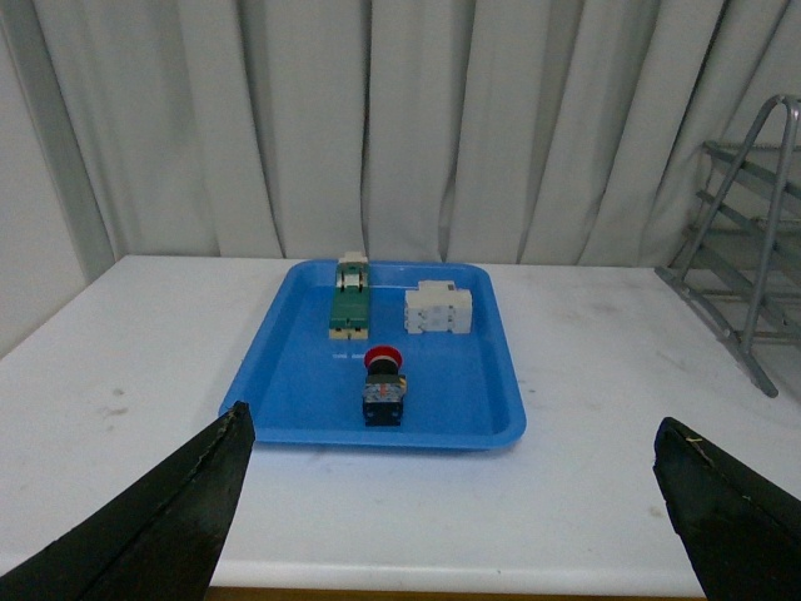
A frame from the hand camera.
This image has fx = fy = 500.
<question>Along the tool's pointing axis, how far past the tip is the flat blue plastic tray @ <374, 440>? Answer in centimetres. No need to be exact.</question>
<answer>Approximately 23 cm</answer>
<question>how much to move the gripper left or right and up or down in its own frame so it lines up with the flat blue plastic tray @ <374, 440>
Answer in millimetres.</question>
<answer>29 mm left, 231 mm down</answer>
